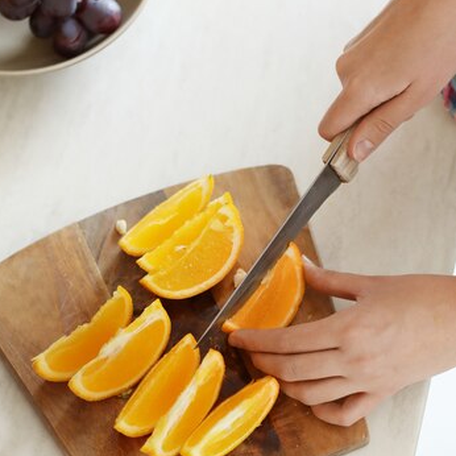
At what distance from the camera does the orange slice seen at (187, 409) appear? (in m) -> 0.912m.
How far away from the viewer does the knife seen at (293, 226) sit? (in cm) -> Depth: 92.1cm.
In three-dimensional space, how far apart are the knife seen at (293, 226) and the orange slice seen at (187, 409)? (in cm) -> About 12.3cm, straight-line.
